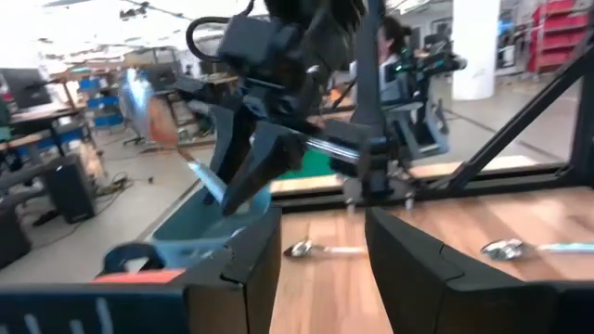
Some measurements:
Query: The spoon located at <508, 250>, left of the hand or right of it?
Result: right
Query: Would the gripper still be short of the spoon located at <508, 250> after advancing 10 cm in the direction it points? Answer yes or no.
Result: yes
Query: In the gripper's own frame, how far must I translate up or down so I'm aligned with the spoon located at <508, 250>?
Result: 18.2 cm down
